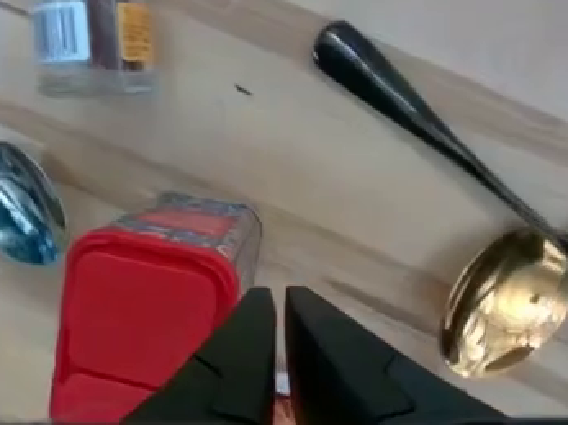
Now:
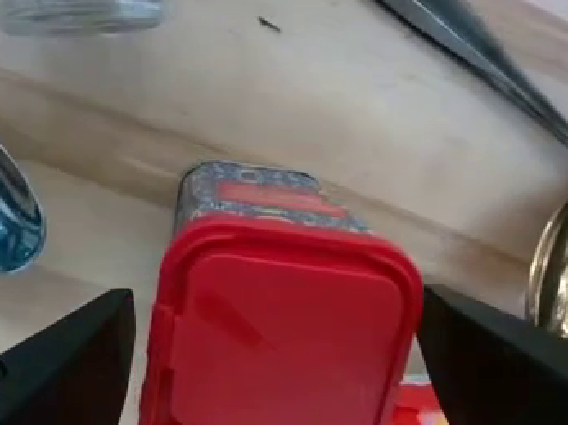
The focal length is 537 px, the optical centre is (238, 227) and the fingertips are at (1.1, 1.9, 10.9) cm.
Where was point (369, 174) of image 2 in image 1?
[327, 210]
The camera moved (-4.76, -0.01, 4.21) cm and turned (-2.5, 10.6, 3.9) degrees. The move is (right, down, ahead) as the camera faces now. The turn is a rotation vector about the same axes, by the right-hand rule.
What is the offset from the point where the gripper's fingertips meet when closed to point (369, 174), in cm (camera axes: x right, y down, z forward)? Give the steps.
In image 1: (327, 210)
Lens distortion: small
Corrected for the turn = (327, 210) rotated by (2.5, -10.6, -3.9) degrees = (225, 184)
Disparity in x = 225 − 369 = -144 px
Pixels from centre = 225 − 238 = -13 px
Depth = (focal length × move right − pixels from centre × move ahead) / disparity = (537 × (-4.76) − (-13) × 4.21) / (-144) = (-2556.12 − (-54.73)) / (-144) = -2501.39 / (-144) = 17.4 cm
Right of the camera = (x − centre x) × depth / focal length = (369 − 238) × 17.4 / 537 = 4.2 cm
Down from the camera = (y − centre y) × depth / focal length = (174 − 227) × 17.4 / 537 = -1.7 cm
From the fingertips = (right, down, depth) − fingertips = (4.2, -1.7, 17.4) − (1.1, 1.9, 10.9) = (3.1, -3.6, 6.5) cm
Between the fingers? no
